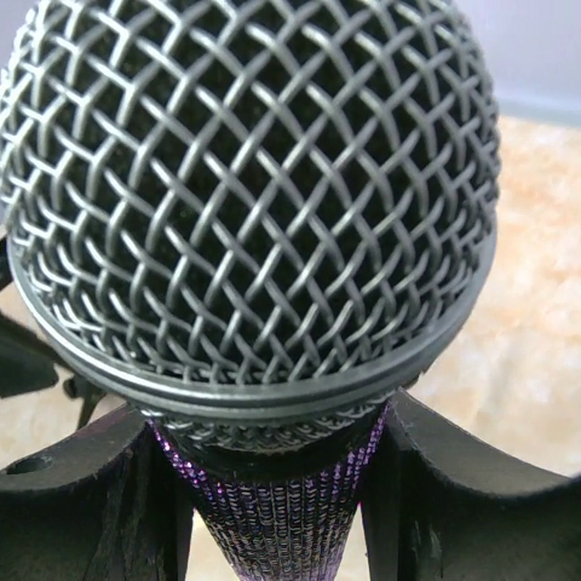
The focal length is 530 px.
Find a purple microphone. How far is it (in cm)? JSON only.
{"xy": [248, 154], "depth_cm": 5.2}
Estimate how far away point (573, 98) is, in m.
0.507
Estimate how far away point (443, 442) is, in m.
0.085
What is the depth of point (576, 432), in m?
0.372
